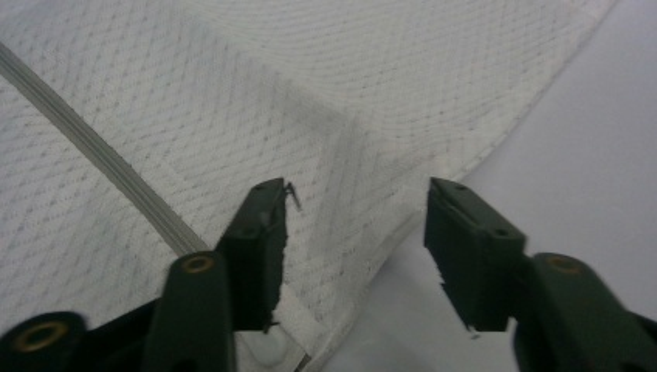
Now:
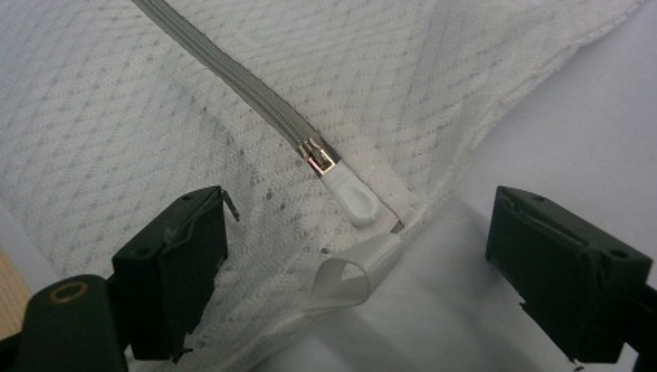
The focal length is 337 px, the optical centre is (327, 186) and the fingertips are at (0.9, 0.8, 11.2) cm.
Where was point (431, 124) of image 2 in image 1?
[337, 252]
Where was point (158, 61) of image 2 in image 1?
[85, 195]
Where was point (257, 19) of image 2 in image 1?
[181, 149]
